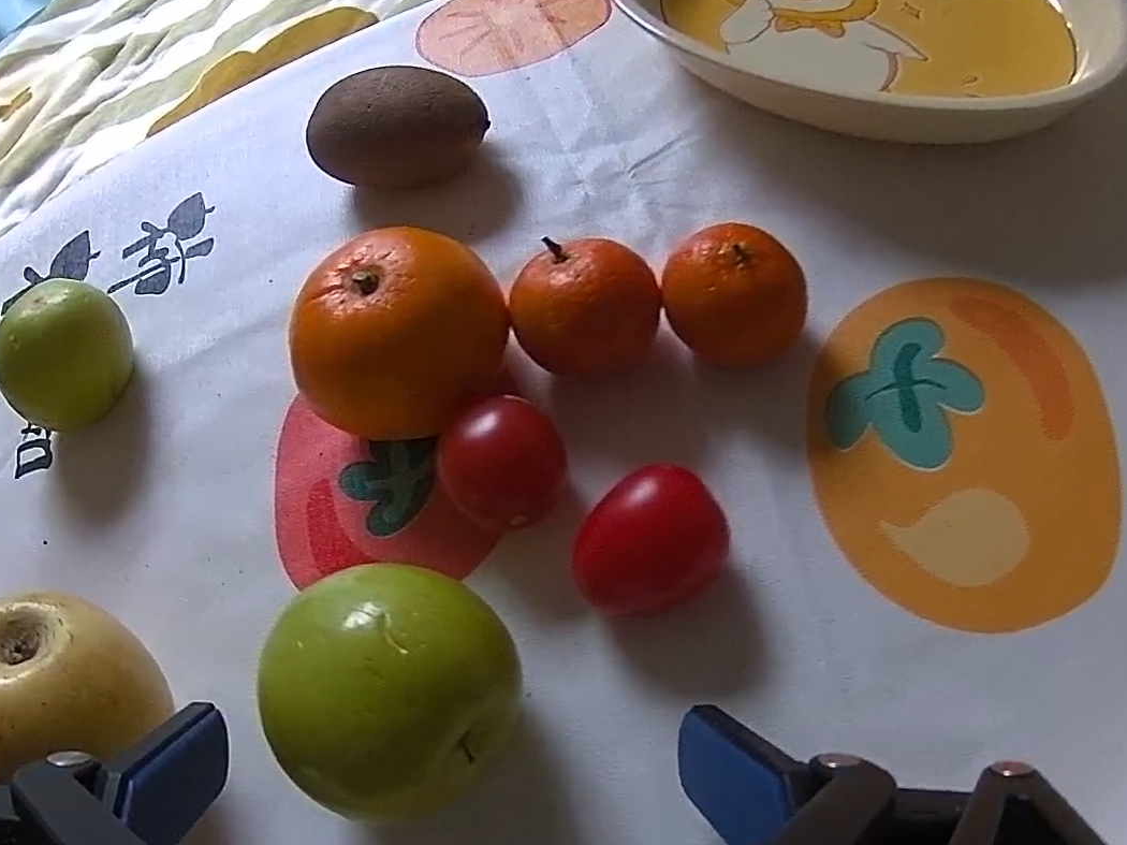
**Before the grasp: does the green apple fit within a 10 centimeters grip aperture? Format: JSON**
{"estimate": true}

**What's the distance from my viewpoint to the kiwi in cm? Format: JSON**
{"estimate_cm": 23}

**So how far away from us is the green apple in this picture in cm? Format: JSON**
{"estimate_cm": 14}

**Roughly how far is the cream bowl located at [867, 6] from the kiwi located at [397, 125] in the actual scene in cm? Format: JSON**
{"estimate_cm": 18}

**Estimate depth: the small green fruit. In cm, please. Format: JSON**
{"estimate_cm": 24}

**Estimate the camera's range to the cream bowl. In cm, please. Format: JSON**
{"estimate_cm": 22}

